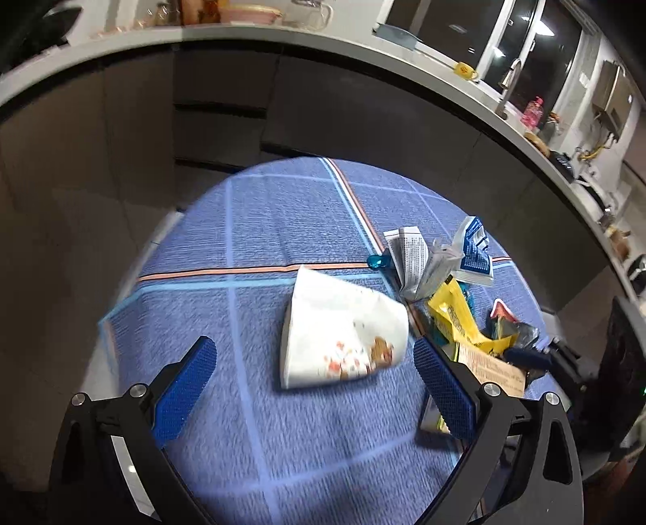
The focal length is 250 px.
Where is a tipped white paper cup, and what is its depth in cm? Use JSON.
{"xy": [343, 332], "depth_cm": 15.6}
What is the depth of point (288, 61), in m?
0.533
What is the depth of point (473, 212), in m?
0.855
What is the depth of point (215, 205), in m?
0.261
